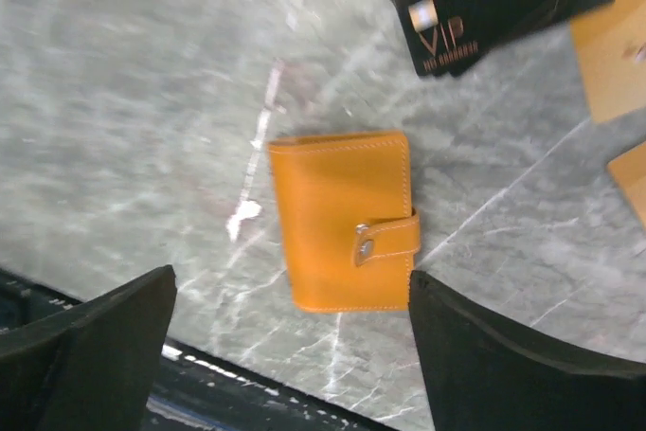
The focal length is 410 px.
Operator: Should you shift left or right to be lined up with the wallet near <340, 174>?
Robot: Right
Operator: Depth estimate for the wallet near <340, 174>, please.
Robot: 21.3cm
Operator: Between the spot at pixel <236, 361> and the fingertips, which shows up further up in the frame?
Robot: The fingertips
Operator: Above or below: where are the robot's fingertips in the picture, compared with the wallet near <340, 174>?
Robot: Below
